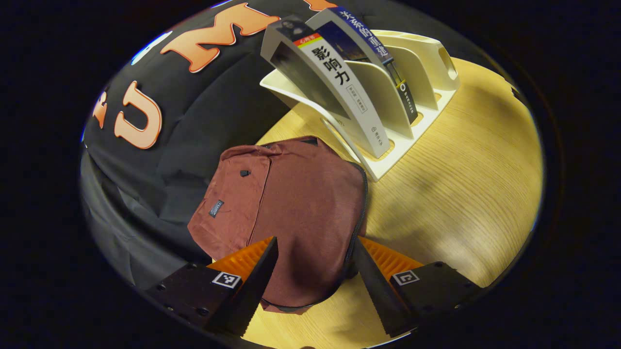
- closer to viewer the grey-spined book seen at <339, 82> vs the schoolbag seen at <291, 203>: the grey-spined book
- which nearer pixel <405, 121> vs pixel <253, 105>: pixel <405, 121>
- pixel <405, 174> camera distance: 16.5 cm
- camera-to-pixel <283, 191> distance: 23.2 cm
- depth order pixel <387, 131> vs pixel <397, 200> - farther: pixel <387, 131>
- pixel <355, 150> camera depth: 15.4 cm
